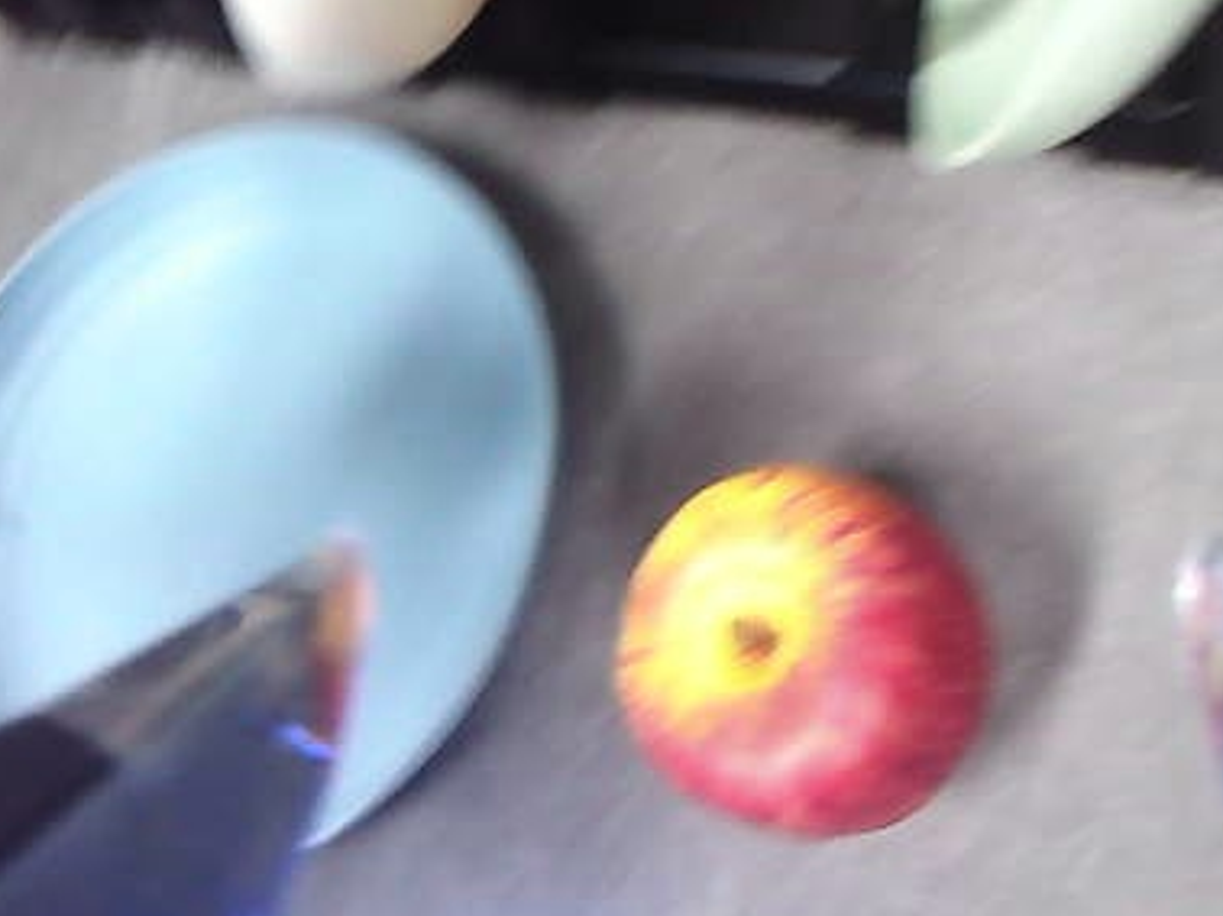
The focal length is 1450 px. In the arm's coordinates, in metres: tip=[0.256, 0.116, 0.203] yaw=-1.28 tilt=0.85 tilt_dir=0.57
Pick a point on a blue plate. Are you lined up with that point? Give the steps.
Blue plate: pixel (273, 344)
Going straight down, the gripper lands at: (1054, 807)
Gap right in the picture ≈ -0.205 m
Gap up in the picture ≈ 0.126 m
Picture right, in the arm's axes = (cos(yaw), sin(yaw)) = (cos(-1.28), sin(-1.28)) = (0.287, -0.958)
Picture up, in the arm's axes = (-sin(yaw), cos(yaw)) = (0.958, 0.287)
Move = gap right × picture right + gap up × picture up = -0.205 × (0.287, -0.958) + 0.126 × (0.958, 0.287) = (0.062, 0.233) m
Target = tip + move = (0.256, 0.116) + (0.062, 0.233) = (0.318, 0.349) m
Length of the move = √(0.062² + 0.233²) = 0.241 m
Lined up (within 0.02 m)? 0.241 ≥ 0.02, so no
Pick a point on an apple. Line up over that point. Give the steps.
Apple: pixel (804, 658)
Going straight down, the gripper lands at: (1054, 807)
Gap right in the picture ≈ -0.036 m
Gap up in the picture ≈ 0.020 m
Picture right, in the arm's axes = (cos(yaw), sin(yaw)) = (cos(-1.28), sin(-1.28)) = (0.287, -0.958)
Picture up, in the arm's axes = (-sin(yaw), cos(yaw)) = (0.958, 0.287)
Move = gap right × picture right + gap up × picture up = -0.036 × (0.287, -0.958) + 0.020 × (0.958, 0.287) = (0.009, 0.040) m
Target = tip + move = (0.256, 0.116) + (0.009, 0.040) = (0.265, 0.156) m
Length of the move = √(0.009² + 0.040²) = 0.041 m
Lined up already (within 0.02 m)? 0.041 ≥ 0.02, so no
